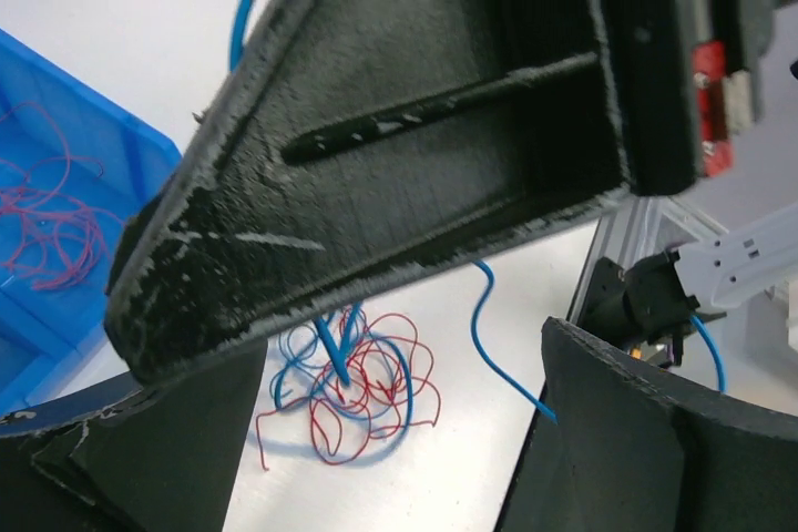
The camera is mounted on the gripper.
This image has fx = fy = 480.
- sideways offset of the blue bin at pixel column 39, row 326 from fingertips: 9.2 in to the left
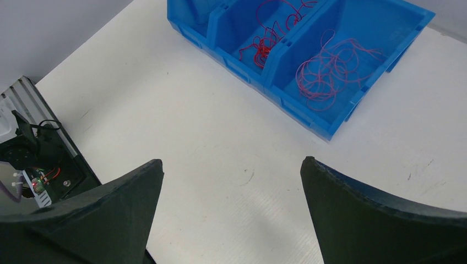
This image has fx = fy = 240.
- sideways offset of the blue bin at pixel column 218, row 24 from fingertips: 1.1 in to the left
